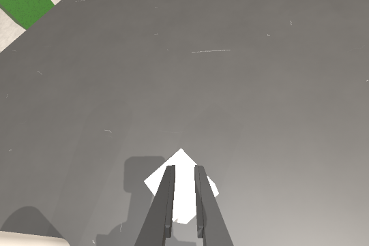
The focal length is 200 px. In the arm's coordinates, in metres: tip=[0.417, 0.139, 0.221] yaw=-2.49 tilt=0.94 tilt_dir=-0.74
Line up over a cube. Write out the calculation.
Cube: at (181, 186)
Going straight down, the gripper lands at: (214, 206)
Gap right in the picture ~ -0.025 m
Gap up in the picture ~ 0.012 m
Picture right, in the arm's axes = (cos(yaw), sin(yaw)) = (cos(-2.49), sin(-2.49)) = (-0.795, -0.606)
Picture up, in the arm's axes = (-sin(yaw), cos(yaw)) = (0.606, -0.795)
Move = gap right * picture right + gap up * picture up = -0.025 * (-0.795, -0.606) + 0.012 * (0.606, -0.795) = (0.027, 0.006) m
New position = tip + move = (0.417, 0.139) + (0.027, 0.006) = (0.444, 0.145) m
Distance to move = sqrt(0.027**2 + 0.006**2) = 0.028 m
Lined up to begin with (within 0.02 m)? 0.028 >= 0.02, so no
